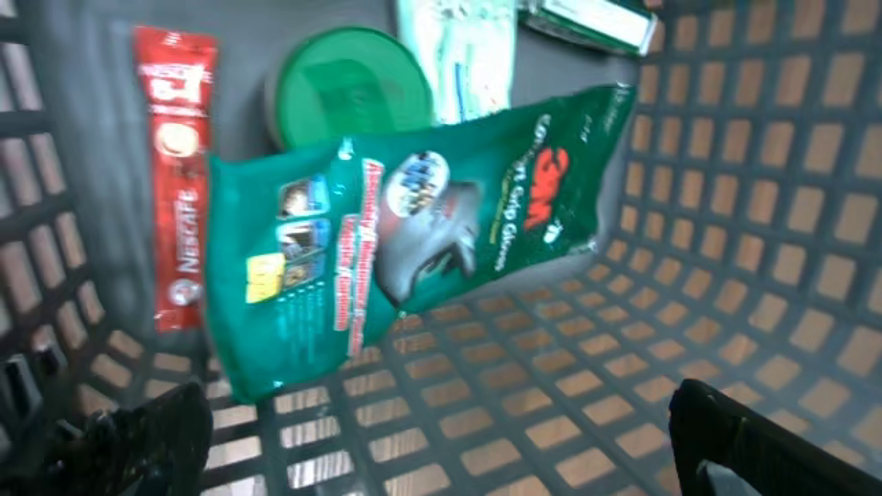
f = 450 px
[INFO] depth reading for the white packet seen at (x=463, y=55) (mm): 262
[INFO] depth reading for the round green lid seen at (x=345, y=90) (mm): 182
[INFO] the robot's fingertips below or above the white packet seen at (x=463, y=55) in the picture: below
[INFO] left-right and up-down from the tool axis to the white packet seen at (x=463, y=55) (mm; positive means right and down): 13, -59
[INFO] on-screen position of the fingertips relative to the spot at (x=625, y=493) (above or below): above
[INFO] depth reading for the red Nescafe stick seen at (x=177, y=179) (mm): 229
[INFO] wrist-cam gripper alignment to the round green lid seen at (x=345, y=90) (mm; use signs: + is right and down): -39, -50
